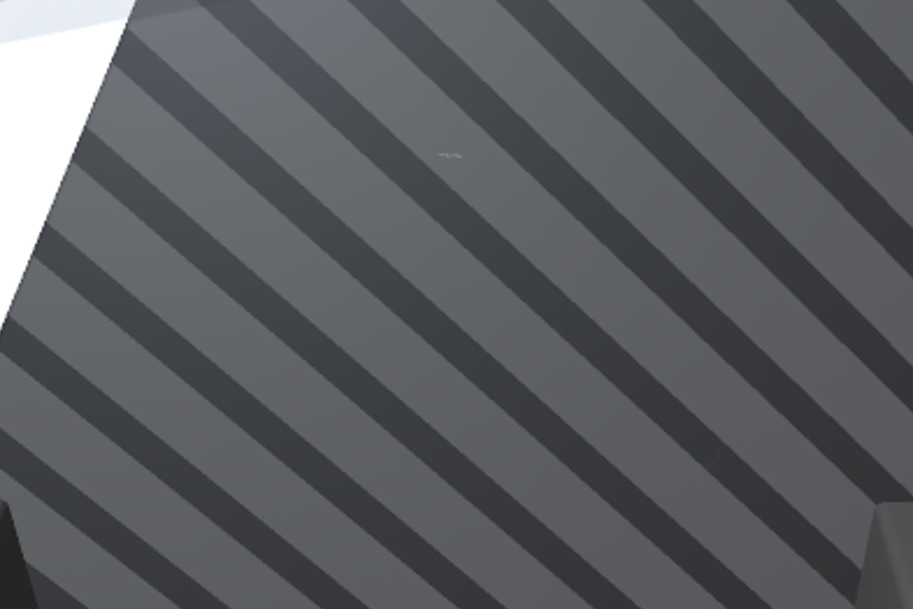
tool tip to the spot at pixel column 500, row 503:
11.3 centimeters.
